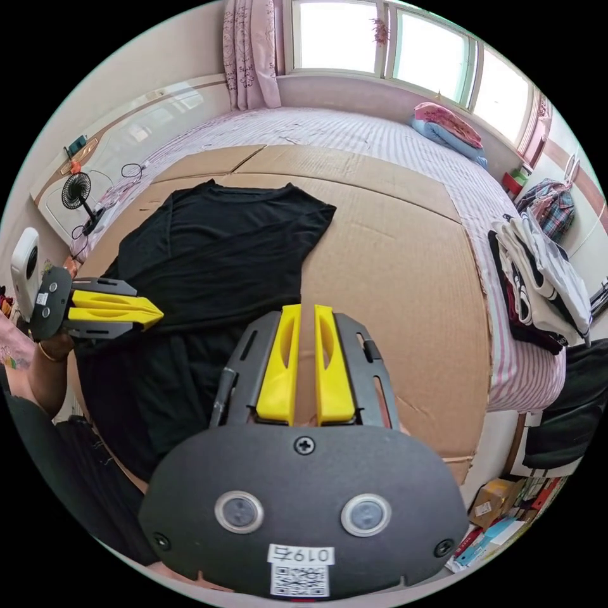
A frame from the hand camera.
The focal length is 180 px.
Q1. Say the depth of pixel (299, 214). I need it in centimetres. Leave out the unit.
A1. 36.2

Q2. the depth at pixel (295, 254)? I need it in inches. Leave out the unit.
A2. 12.0

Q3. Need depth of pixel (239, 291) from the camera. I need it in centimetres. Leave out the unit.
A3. 27.8

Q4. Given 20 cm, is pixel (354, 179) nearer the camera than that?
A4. No

